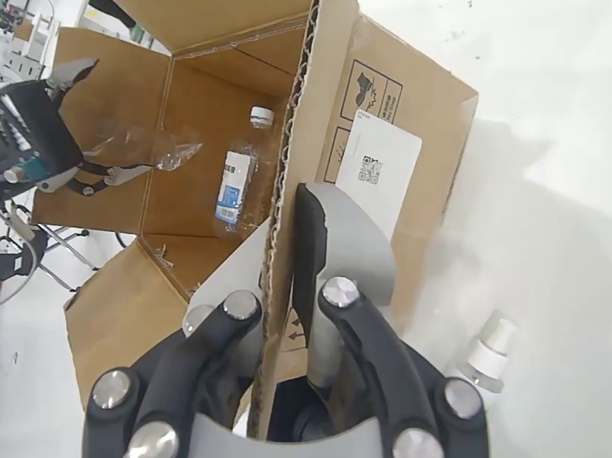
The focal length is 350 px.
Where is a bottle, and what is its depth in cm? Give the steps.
Location: (243, 203)
Endpoints: (236, 235), (262, 107)
Size in pixels = √((262 − 236)² + (235 − 107)²) = 131 px
Physical size ≈ 17.1 cm
Distance = focal length × physical size / size in pixels = 350 × 17.1 / 131 = 45.7 cm
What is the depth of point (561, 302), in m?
0.259
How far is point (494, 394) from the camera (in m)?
0.258
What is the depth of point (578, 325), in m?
0.249
